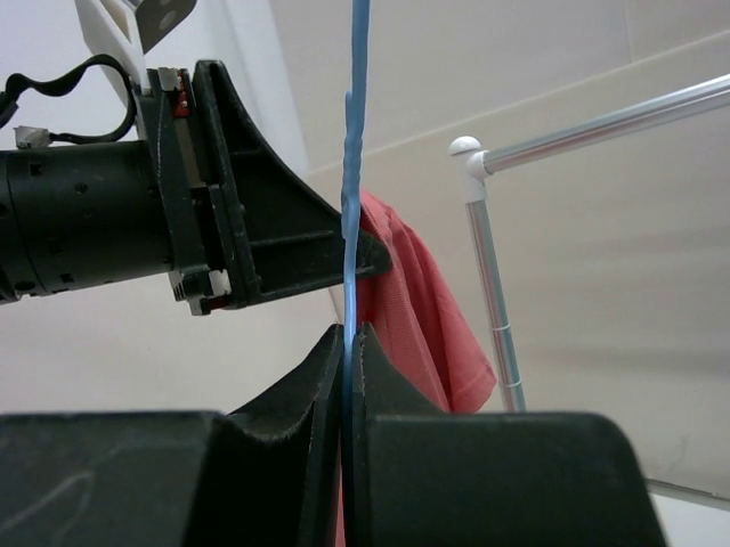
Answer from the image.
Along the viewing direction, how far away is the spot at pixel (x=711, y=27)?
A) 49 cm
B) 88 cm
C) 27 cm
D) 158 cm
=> A) 49 cm
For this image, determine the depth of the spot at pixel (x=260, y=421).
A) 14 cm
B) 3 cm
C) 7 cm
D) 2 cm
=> C) 7 cm
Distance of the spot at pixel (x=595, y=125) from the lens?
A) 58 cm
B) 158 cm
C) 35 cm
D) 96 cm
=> C) 35 cm
